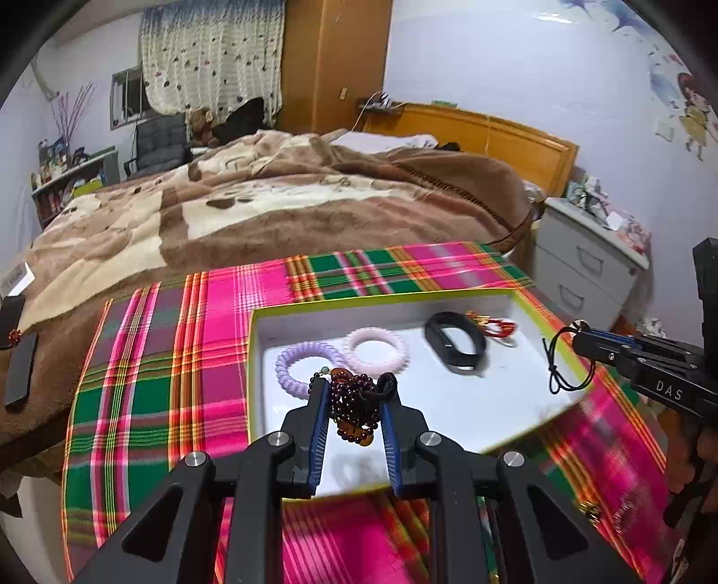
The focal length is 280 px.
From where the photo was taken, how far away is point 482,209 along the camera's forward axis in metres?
0.70

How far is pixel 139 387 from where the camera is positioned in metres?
0.17

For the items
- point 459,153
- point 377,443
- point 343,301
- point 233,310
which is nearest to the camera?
point 377,443

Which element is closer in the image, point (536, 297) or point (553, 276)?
point (536, 297)

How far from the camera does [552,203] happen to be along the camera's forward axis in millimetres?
655

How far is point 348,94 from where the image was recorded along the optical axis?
4.864 ft

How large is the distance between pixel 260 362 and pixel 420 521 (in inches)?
6.56

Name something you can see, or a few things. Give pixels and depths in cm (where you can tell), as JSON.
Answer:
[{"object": "pink-and-green plaid cloth", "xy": [148, 359], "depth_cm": 19.8}, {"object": "bunched dark red beaded bracelet", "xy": [352, 406]}, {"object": "shallow white tray", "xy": [530, 309], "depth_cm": 26.1}]

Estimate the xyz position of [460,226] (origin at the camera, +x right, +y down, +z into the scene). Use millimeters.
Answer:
(264, -223, 638)

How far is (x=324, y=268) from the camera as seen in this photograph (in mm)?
330

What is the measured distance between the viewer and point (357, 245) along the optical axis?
1.714 feet

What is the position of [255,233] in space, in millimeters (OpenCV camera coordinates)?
(-203, -164, 516)

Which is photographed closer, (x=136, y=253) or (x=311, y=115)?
(x=136, y=253)

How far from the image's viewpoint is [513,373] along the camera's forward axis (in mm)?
225

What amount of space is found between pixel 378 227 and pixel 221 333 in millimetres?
444

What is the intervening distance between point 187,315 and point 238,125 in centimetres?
224.7

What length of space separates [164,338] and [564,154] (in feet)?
4.61

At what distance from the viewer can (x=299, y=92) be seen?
4.984ft
